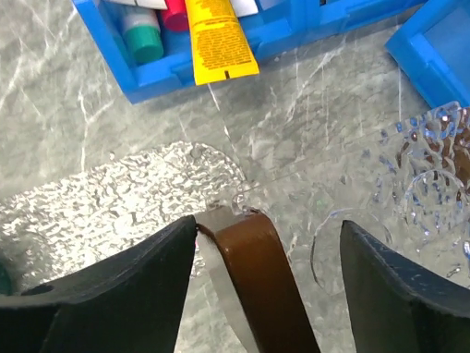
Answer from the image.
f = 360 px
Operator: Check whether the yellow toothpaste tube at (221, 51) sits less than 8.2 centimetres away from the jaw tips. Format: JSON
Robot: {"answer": false}
